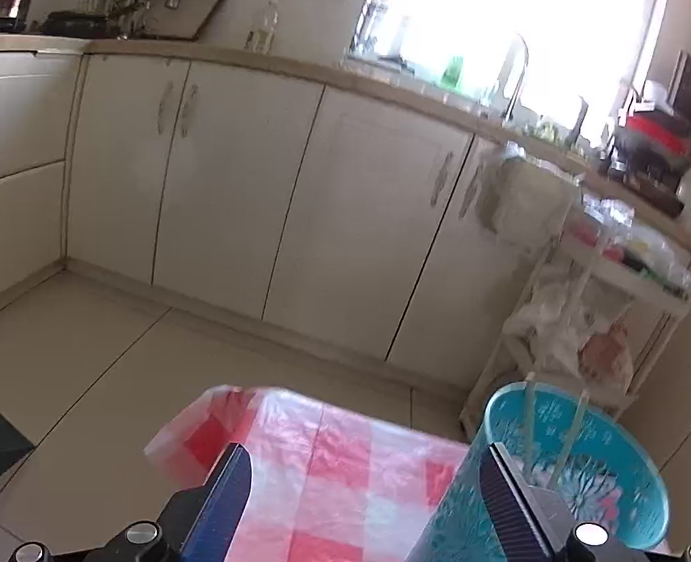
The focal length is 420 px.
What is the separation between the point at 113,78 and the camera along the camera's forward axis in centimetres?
97.8

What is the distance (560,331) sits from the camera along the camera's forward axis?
800mm

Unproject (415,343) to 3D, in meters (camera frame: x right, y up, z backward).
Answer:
(0.198, -0.174, -1.158)

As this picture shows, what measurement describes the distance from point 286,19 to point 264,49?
167mm

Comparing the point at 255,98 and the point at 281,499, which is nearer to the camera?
the point at 281,499

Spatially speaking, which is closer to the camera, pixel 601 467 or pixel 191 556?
pixel 191 556

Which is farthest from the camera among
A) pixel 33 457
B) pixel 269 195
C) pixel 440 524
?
pixel 269 195

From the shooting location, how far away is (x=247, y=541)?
0.806 ft

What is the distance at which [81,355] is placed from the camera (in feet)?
3.054

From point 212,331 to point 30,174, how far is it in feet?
2.473

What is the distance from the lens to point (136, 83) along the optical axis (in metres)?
0.982

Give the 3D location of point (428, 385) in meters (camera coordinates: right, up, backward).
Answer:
(0.250, -0.311, -1.209)

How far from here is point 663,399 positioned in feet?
2.895

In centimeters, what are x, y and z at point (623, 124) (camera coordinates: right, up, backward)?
(91.8, 56.9, -111.7)

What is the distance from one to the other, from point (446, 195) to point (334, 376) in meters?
0.593

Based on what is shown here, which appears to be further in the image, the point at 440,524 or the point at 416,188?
the point at 416,188

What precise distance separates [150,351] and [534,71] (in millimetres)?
1646

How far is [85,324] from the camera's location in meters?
1.046

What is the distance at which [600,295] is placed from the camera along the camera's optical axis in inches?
31.07

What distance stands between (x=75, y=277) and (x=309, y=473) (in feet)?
4.220

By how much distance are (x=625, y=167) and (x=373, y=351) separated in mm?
914

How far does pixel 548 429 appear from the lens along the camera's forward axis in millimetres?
245

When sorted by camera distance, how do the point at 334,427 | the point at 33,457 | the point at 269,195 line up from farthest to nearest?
the point at 269,195
the point at 33,457
the point at 334,427
